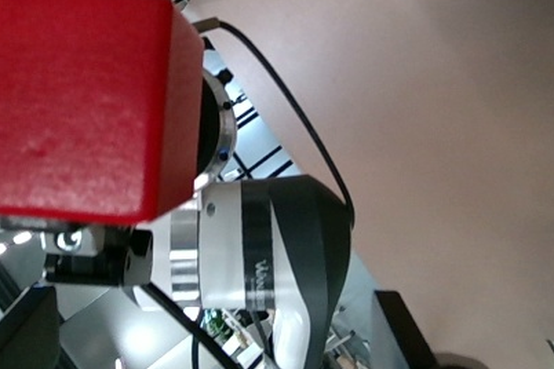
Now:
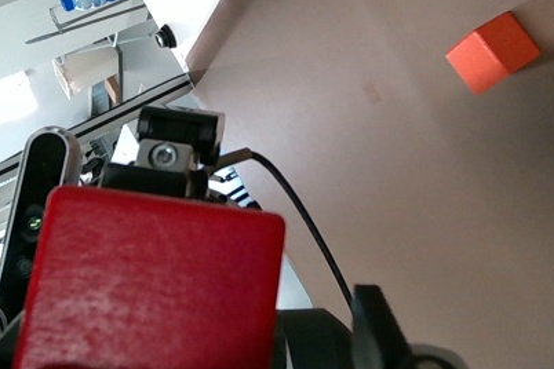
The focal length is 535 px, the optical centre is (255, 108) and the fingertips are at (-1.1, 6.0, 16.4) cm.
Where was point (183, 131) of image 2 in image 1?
out of view
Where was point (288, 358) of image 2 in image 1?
[273, 217]
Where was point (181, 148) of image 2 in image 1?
out of view
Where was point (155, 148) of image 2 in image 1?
out of view
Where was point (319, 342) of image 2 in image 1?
[301, 200]
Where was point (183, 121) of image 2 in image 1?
out of view
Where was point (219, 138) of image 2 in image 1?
out of view
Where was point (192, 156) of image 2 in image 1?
out of view
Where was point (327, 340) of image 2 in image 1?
[309, 198]
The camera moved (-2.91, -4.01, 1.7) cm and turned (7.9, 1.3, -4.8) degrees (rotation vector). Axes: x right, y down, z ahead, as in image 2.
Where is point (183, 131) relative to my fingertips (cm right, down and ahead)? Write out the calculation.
Match in image 1: out of view, so can't triangulate
Depth ~ 20.3 cm
Right of the camera = (x - centre x) * depth / focal length = (183 - 255) * 20.3 / 535 = -2.7 cm
Down from the camera = (y - centre y) * depth / focal length = (131 - 108) * 20.3 / 535 = 0.9 cm
From the fingertips = (right, down, depth) - fingertips = (-2.7, 0.9, 20.3) - (-1.1, 6.0, 16.4) = (-1.6, -5.1, 3.9) cm
Between the fingers? no
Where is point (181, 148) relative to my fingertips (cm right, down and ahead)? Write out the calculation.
Match in image 1: out of view, so can't triangulate
Depth ~ 18.6 cm
Right of the camera = (x - centre x) * depth / focal length = (181 - 255) * 18.6 / 535 = -2.6 cm
Down from the camera = (y - centre y) * depth / focal length = (148 - 108) * 18.6 / 535 = 1.4 cm
From the fingertips = (right, down, depth) - fingertips = (-2.6, 1.4, 18.6) - (-1.1, 6.0, 16.4) = (-1.5, -4.6, 2.2) cm
Between the fingers? no
